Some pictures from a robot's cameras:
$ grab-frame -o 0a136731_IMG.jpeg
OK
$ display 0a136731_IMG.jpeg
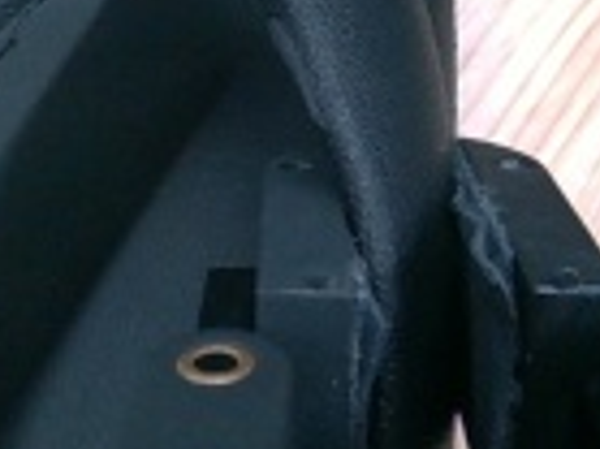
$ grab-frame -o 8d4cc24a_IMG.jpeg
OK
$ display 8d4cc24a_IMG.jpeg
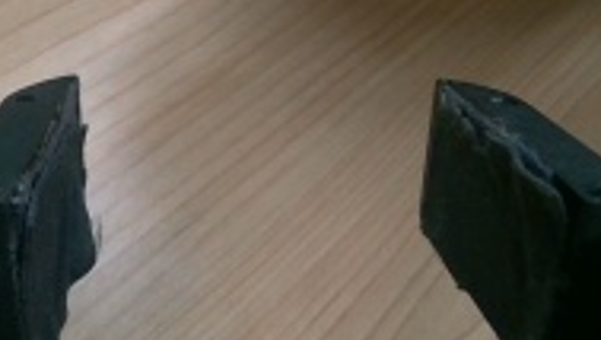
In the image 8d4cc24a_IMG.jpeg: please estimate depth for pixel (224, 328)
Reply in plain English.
Maybe 150 mm.
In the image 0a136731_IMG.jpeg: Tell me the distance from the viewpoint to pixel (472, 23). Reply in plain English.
191 mm, roughly.
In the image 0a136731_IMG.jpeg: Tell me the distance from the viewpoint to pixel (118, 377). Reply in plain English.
Maybe 122 mm.
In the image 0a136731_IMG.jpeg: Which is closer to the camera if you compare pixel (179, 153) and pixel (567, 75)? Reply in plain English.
Pixel (179, 153) is in front.
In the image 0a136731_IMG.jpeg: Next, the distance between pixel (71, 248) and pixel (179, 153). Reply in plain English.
They're about 20 mm apart.
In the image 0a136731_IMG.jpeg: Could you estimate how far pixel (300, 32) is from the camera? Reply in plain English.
It's about 89 mm away.
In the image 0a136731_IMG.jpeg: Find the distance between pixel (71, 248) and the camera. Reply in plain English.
I'd estimate 128 mm.
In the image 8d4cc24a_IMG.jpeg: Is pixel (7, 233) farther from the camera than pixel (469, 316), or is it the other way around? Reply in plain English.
Probably pixel (469, 316).
